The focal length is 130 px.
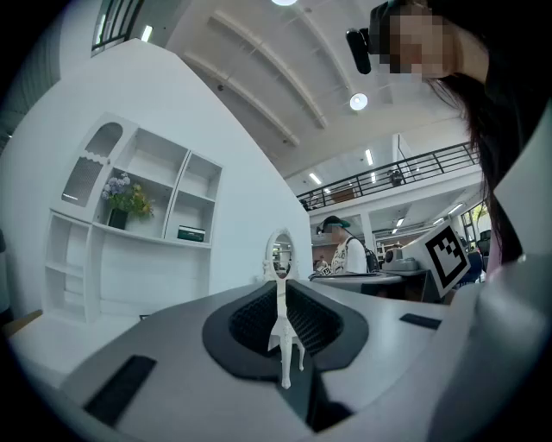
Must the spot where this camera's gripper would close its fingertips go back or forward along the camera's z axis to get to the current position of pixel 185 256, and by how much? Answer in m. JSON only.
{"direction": "forward", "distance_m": 0.704}

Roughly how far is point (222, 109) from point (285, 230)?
6.095 ft

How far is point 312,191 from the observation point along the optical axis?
15.997 feet

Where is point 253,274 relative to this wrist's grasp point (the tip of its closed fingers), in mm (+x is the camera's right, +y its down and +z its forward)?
(-249, 505, 1119)

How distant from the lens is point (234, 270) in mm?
1080

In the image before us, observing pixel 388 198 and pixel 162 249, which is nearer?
pixel 162 249

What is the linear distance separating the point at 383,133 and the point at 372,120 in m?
0.671

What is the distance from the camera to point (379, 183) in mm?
3591

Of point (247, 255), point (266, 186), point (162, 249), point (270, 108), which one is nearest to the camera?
point (162, 249)

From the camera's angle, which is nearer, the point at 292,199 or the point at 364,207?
the point at 292,199

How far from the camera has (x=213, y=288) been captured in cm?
71.6

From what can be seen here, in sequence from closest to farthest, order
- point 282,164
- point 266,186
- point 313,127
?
point 266,186, point 313,127, point 282,164

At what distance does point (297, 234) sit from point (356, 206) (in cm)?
260.0

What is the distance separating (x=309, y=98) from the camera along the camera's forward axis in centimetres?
356.9

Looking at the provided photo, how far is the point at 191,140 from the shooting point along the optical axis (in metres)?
0.985

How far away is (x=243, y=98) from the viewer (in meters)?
3.461

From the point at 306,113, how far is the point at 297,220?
4650 millimetres

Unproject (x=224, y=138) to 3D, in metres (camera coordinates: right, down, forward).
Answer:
(-0.608, -0.923, 1.308)

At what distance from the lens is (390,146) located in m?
4.168

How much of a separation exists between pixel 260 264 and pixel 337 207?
131.33 inches

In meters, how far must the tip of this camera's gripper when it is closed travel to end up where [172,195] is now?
0.844

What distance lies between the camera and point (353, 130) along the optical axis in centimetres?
425.3

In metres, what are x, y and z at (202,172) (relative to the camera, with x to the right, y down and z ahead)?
(-0.631, -0.388, 0.974)

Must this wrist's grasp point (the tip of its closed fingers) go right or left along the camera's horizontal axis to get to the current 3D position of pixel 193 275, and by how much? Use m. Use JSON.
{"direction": "left", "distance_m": 0.627}

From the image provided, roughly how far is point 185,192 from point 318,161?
5510 mm

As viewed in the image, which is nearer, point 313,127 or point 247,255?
point 247,255

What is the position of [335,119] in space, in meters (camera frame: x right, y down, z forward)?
(2.324, -3.923, 4.175)
